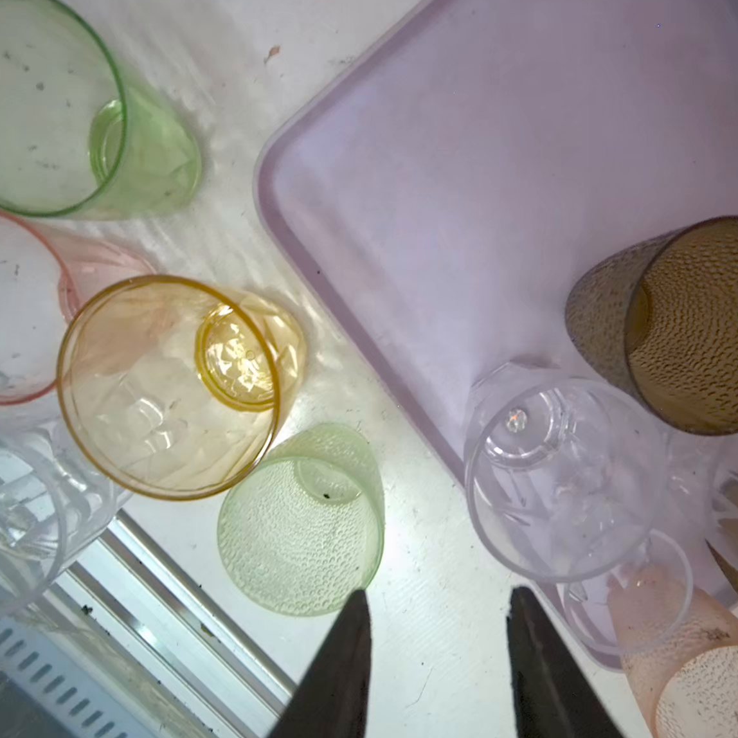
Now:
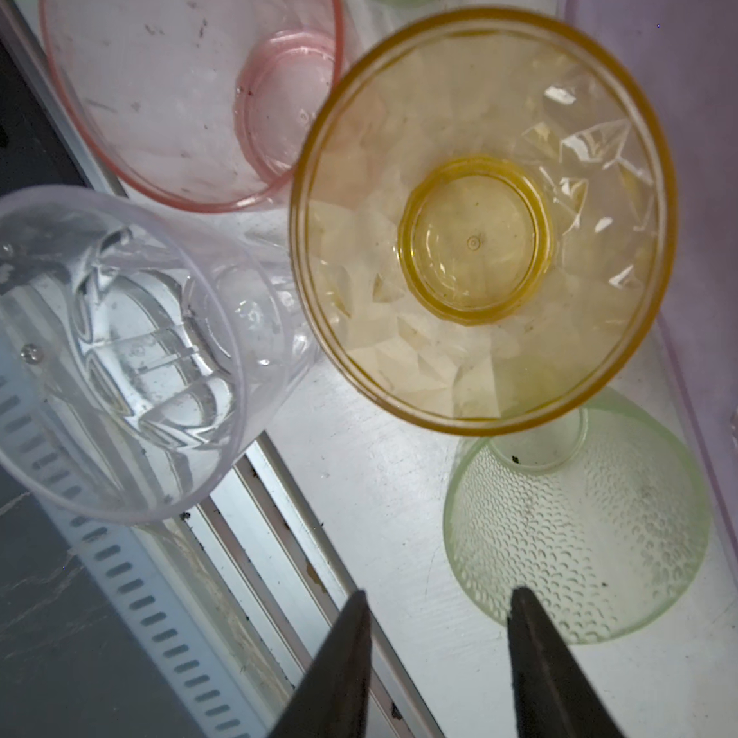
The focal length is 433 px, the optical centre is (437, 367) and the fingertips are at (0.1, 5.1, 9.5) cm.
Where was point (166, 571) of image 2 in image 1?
[80, 661]
